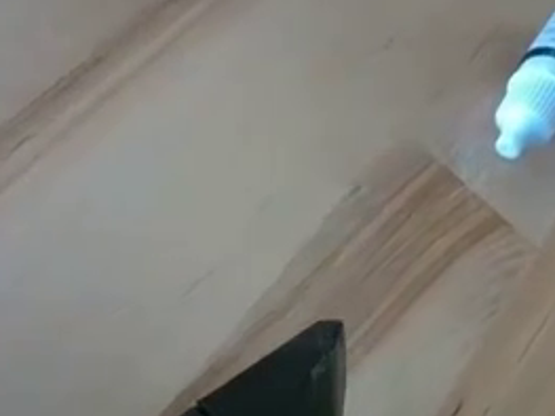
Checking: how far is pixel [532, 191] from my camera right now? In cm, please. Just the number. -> 16.5
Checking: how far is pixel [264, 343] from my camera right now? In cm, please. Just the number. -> 13.7
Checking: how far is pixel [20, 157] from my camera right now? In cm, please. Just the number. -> 13.8
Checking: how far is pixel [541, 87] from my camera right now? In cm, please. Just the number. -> 15.8
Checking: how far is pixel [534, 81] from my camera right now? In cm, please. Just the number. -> 15.9
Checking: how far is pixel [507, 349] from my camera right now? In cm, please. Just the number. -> 14.9
